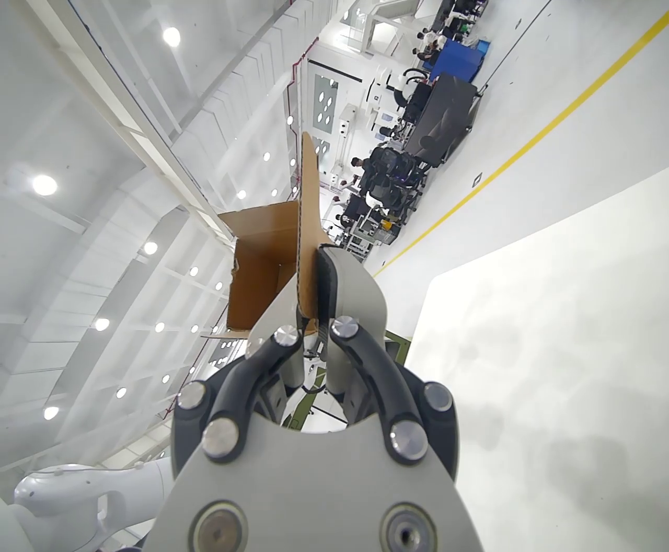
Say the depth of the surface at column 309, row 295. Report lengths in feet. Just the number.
0.4
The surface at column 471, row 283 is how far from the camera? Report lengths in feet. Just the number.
1.7
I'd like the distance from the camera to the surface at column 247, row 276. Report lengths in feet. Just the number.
0.7
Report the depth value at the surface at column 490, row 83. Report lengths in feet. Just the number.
10.8
